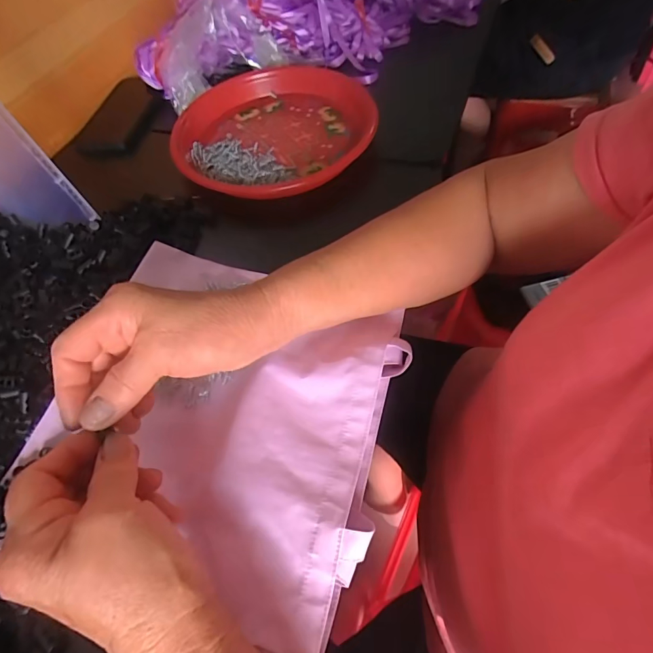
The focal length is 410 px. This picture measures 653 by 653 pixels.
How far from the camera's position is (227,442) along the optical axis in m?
0.287

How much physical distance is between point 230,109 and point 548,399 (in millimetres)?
527

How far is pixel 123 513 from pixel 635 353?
0.251 m

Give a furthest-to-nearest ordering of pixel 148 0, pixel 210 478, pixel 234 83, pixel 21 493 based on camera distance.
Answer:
pixel 148 0, pixel 234 83, pixel 210 478, pixel 21 493

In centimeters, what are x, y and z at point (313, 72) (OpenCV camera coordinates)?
(-1.7, -33.9, 55.2)

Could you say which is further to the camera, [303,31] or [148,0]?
[148,0]

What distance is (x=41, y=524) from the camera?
7.50 inches

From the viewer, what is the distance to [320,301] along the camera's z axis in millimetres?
277

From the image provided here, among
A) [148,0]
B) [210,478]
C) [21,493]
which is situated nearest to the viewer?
[21,493]

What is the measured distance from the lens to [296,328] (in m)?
0.272

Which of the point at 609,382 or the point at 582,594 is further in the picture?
the point at 609,382

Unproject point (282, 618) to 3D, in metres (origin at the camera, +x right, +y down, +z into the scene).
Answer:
(-0.024, 0.163, 0.231)

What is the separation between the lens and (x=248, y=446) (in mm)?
282

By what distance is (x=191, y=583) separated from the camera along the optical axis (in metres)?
0.193

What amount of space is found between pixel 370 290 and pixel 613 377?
15.3cm

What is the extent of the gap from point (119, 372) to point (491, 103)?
1.264 metres

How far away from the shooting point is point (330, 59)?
59.7cm

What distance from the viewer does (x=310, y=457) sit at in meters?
0.272

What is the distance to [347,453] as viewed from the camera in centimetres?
27.6

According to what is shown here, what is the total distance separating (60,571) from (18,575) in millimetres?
16

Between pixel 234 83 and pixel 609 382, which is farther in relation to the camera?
pixel 234 83

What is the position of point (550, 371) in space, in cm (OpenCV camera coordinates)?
(12.8, 2.6, 23.6)
